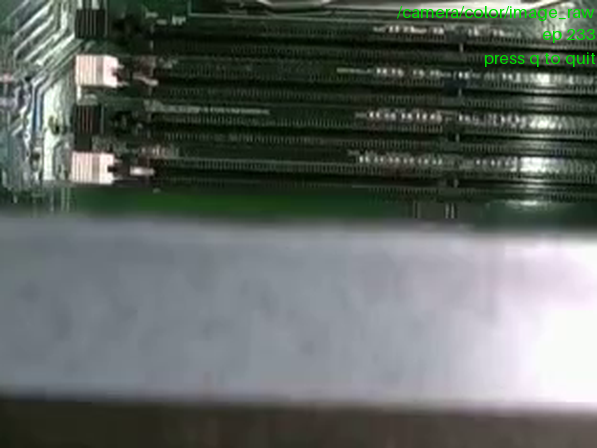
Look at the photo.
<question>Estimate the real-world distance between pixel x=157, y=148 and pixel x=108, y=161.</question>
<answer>0.6 in</answer>
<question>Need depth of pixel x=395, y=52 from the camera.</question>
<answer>6.8 in</answer>
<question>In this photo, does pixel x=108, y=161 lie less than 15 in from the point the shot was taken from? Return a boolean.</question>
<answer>true</answer>
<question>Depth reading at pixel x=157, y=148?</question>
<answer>6.9 in</answer>
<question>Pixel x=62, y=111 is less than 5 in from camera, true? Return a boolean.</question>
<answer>false</answer>
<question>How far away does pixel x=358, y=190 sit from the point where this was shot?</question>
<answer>6.9 in</answer>
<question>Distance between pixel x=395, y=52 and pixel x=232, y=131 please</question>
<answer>1.6 in</answer>
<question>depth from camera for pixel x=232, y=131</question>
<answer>6.9 in</answer>
